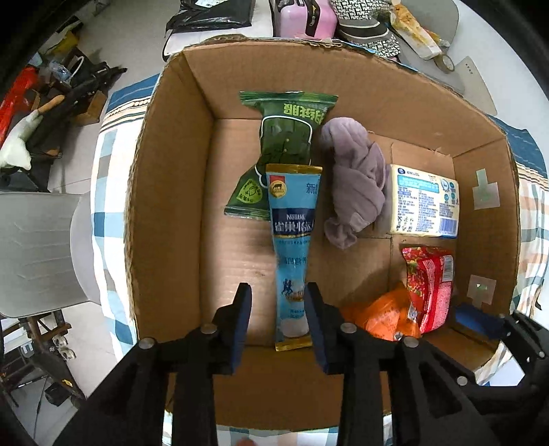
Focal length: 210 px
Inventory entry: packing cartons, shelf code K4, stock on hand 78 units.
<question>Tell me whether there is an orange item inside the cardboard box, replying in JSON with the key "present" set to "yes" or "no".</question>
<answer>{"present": "yes"}</answer>
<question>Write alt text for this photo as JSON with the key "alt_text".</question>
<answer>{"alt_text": "Top-down view of a black robot gripper reaching into an open cardboard box that holds several packets and a bunched cloth."}</answer>
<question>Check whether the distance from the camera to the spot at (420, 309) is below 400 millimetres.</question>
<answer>yes</answer>
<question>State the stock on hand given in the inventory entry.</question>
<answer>78 units</answer>
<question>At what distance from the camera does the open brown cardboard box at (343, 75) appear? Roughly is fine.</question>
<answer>123 millimetres</answer>
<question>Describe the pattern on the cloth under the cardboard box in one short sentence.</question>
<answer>The cloth has a blue and white checked pattern.</answer>
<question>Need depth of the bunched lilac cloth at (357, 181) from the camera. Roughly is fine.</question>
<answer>167 millimetres</answer>
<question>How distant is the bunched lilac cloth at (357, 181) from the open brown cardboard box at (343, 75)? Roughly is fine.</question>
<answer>91 millimetres</answer>
